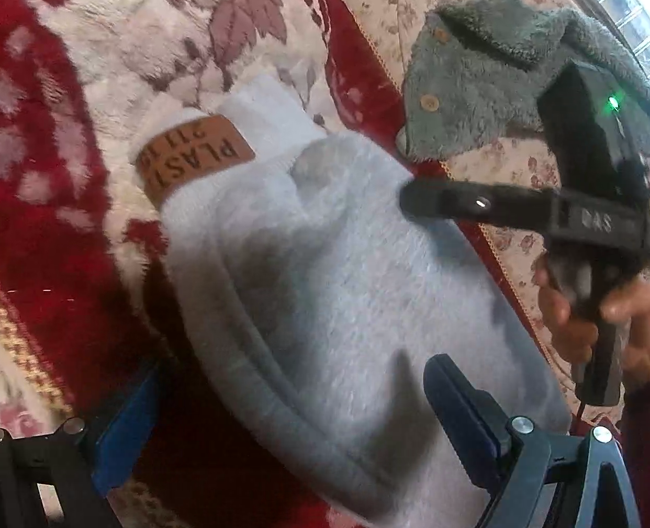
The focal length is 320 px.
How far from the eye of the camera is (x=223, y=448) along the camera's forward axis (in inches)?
4.29

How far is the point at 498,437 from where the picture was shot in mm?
70

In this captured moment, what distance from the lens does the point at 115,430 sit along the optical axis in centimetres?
6.4

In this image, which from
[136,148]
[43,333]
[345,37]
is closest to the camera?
[43,333]

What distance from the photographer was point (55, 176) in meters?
0.107

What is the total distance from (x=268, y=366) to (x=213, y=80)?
0.678ft

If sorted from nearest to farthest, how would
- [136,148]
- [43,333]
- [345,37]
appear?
[43,333], [136,148], [345,37]

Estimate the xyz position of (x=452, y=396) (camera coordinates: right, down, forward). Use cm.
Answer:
(4.4, 4.4, 9.6)

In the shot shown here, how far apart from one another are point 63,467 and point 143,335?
0.071 meters

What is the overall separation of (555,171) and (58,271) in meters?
0.643

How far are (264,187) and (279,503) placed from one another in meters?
0.131

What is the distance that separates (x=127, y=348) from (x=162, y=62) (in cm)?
17.0

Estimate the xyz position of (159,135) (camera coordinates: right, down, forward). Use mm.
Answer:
(-71, -56, 119)

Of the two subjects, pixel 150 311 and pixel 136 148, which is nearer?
pixel 150 311

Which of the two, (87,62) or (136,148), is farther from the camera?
(136,148)

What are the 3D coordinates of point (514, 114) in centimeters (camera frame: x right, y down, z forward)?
(28.2, -21.6, 37.5)

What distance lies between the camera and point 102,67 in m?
0.118

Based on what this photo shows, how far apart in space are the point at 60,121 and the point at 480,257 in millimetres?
516

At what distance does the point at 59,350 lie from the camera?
0.288ft

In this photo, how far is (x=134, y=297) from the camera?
11.5cm

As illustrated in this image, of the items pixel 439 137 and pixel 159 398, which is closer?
pixel 159 398

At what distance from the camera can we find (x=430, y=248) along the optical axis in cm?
16.1

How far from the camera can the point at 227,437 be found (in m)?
0.112
